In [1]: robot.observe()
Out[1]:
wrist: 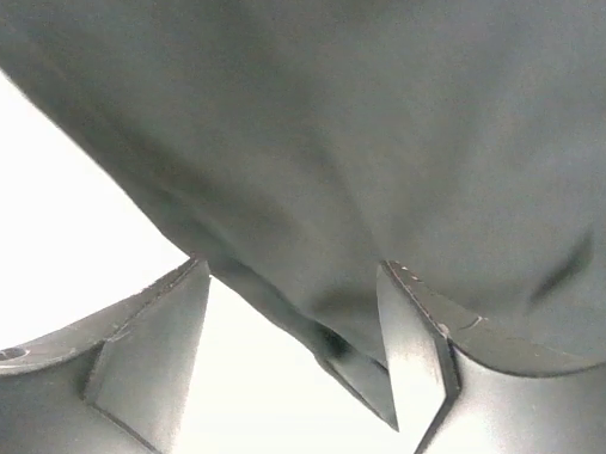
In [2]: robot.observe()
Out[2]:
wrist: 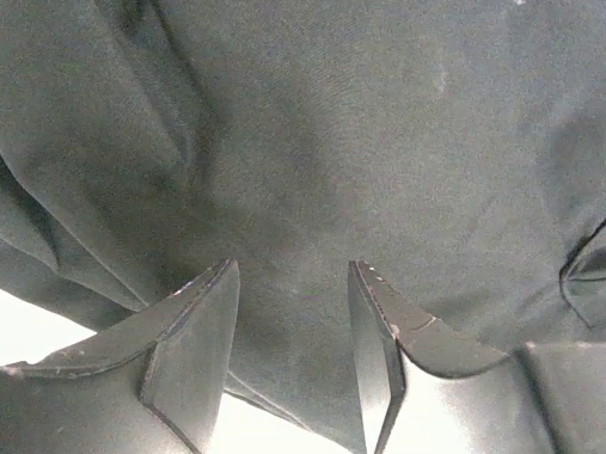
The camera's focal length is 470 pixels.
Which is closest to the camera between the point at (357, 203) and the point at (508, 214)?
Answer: The point at (357, 203).
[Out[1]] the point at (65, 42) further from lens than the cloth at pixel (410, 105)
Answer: No.
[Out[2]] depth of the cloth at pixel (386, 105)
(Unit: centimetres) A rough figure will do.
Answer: 18 centimeters.
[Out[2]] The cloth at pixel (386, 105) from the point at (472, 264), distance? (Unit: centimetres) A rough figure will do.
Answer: 10 centimeters.
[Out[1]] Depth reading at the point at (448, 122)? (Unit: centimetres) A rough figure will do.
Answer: 21 centimeters.
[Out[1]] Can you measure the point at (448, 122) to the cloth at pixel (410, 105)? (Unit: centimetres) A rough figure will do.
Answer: 2 centimeters.
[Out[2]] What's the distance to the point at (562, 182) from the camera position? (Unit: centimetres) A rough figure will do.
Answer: 23 centimeters.
